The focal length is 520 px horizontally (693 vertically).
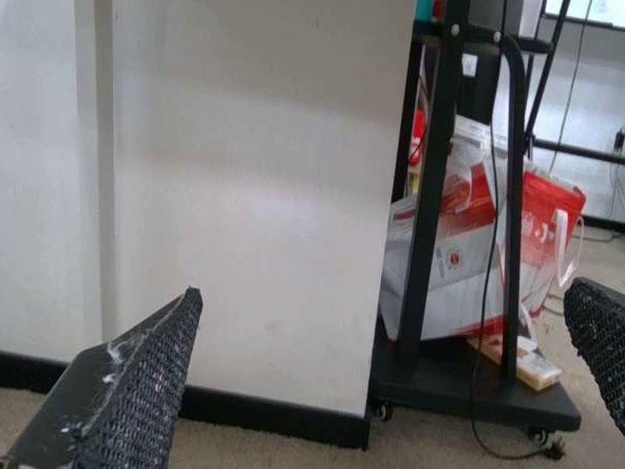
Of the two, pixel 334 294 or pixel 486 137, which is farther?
pixel 486 137

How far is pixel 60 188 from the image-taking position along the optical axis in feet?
2.658

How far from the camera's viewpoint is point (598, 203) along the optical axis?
2.748 meters

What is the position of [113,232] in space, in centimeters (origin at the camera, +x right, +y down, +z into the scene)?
(-30.5, 0.0, 81.0)

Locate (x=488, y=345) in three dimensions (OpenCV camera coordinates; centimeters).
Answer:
(35.0, 16.7, 99.7)

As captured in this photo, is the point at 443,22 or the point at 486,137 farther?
the point at 486,137

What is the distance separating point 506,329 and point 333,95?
475 millimetres

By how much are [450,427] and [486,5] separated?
58.7 centimetres

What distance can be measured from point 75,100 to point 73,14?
9.1cm

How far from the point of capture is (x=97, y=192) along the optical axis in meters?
0.776

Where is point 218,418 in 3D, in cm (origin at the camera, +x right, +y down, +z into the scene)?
(-15.6, 23.1, 85.7)

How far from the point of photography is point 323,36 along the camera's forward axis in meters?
0.746

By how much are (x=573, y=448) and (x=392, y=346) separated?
399 millimetres

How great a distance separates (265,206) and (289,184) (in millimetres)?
45

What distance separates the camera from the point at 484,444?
37.16 inches

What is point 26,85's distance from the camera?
78.1cm

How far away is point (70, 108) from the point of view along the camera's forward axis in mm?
783

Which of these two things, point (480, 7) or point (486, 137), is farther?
point (486, 137)

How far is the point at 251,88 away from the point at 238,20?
7.2cm

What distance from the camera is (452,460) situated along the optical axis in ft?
2.917

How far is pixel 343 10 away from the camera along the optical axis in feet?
2.422
